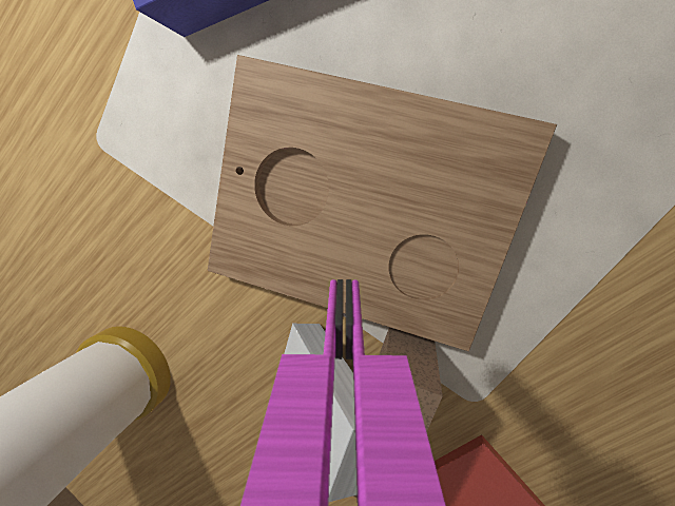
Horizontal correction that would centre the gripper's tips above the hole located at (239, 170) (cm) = 10.8 centimeters
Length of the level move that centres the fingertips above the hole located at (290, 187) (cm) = 6.9 centimeters
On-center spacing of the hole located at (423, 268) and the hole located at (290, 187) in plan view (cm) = 10.8 centimeters
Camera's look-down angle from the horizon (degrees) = 72 degrees
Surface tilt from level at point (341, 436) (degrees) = 53 degrees
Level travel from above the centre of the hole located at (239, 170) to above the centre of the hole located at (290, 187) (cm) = 4.0 centimeters
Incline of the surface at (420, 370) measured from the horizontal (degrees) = 90 degrees
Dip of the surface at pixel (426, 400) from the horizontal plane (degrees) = 0 degrees
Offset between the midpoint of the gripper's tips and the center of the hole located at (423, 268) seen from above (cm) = 4.0 centimeters
